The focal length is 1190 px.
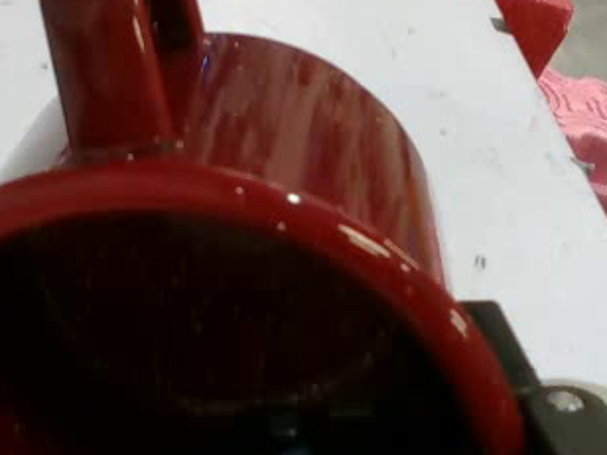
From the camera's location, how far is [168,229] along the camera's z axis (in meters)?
0.193

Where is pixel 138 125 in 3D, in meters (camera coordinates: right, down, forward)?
(-0.018, -0.011, 0.131)

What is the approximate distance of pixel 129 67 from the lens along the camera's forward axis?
0.131 meters

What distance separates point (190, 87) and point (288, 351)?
0.213ft

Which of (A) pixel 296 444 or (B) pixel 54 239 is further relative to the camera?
(B) pixel 54 239

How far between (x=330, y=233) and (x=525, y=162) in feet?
1.349

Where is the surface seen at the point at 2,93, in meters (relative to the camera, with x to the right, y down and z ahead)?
(-0.113, -0.050, 0.442)

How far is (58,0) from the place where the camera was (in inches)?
5.24

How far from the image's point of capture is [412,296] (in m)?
0.129

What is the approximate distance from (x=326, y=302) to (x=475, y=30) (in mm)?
445

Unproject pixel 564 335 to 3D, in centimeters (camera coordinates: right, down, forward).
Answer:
(9.2, 3.8, 43.4)

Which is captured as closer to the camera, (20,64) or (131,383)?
(131,383)

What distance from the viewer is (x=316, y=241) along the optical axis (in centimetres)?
12.6

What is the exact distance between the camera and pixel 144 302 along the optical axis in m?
0.198

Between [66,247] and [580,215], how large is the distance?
34.8 centimetres

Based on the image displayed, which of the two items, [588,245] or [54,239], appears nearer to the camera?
[54,239]

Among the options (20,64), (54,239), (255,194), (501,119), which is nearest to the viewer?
(255,194)

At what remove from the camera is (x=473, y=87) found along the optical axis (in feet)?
1.865

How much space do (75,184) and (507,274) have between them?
345 mm

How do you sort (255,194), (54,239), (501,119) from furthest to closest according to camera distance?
(501,119) > (54,239) > (255,194)

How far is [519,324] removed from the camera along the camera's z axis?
1.413ft

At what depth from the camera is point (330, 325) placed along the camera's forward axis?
202 millimetres

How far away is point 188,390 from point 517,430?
81 mm
